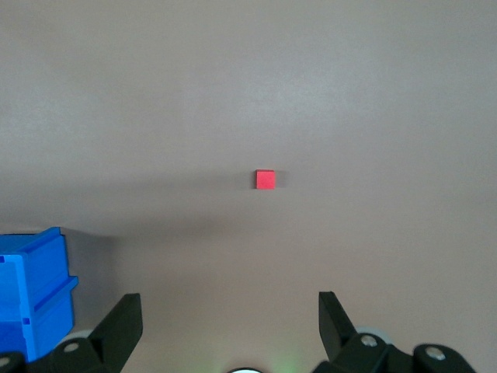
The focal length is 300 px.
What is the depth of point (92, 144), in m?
0.616
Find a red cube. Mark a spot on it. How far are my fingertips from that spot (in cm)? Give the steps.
Where the fingertips would meet: at (230, 297), depth ≈ 16.4 cm
Red cube: at (265, 176), depth ≈ 60.4 cm
Ahead = object depth - fingertip depth = 60.4 - 16.4 = 44.0 cm
Right of the fingertips ≈ 4.0 cm
Down from the fingertips ≈ -8.2 cm
Total distance = √(ahead² + right² + down²) = √(44.0² + 4.0² + (-8.2)²) = 44.9 cm
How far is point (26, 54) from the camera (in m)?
0.580
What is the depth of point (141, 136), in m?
0.613
